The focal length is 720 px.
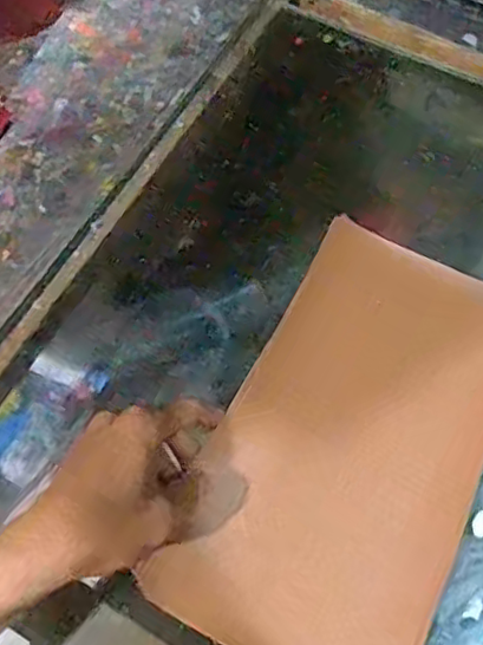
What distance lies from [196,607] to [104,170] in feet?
1.054

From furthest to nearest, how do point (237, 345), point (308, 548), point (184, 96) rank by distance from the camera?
point (184, 96) > point (237, 345) > point (308, 548)

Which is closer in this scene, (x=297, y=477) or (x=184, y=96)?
(x=297, y=477)

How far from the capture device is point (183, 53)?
603 mm

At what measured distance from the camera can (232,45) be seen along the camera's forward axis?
0.609 meters

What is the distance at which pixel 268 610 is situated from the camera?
438 millimetres

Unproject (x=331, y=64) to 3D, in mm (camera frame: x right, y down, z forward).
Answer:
(78, -224, 603)

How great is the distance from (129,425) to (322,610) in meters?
0.156

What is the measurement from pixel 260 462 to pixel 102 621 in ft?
0.434

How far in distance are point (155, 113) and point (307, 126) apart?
127 mm

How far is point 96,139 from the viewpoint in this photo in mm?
577

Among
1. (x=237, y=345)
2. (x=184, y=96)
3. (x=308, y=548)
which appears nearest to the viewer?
(x=308, y=548)

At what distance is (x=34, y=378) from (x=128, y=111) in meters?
0.232

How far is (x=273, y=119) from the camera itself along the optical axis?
0.585m

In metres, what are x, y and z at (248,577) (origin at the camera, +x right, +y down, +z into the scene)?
(0.004, 0.149, 0.443)

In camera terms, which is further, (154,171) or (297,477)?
(154,171)

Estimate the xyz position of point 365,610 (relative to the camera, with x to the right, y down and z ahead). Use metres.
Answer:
(0.071, 0.162, 0.426)

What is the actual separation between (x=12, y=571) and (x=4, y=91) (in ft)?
1.330

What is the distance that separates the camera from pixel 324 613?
432 millimetres

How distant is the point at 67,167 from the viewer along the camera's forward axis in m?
0.565

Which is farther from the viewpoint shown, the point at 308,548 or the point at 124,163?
the point at 124,163

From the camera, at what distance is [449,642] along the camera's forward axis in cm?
42.8

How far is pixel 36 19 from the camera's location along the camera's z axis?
0.618 metres
